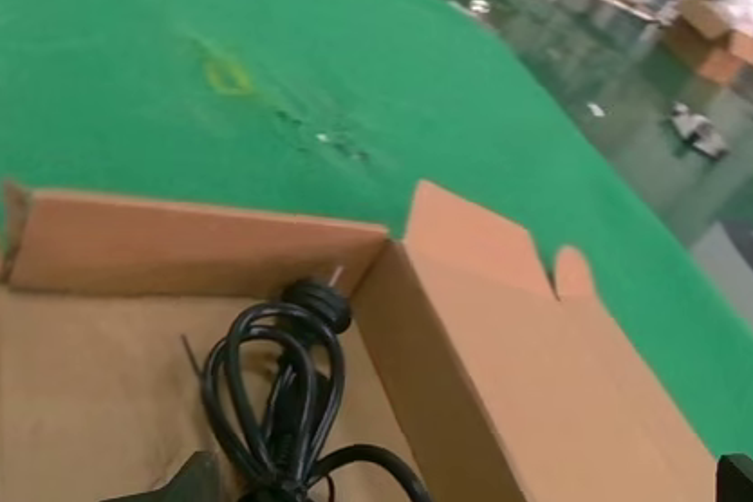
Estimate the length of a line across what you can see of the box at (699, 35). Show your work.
Actual size ~ 57.9 cm
Edges: (677, 19), (742, 67)
Size in pixels = sqrt((742 - 677)**2 + (67 - 19)**2) = 81 px
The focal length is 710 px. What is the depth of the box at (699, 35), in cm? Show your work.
Distance = focal length * actual size / size in pixels = 710 * 57.9 / 81 = 507.5 cm
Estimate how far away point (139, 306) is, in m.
0.322
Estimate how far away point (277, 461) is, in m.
0.268
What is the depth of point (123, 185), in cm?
38.2
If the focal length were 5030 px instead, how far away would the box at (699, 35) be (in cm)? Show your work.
Distance = focal length * actual size / size in pixels = 5030 * 57.9 / 81 = 3595.5 cm
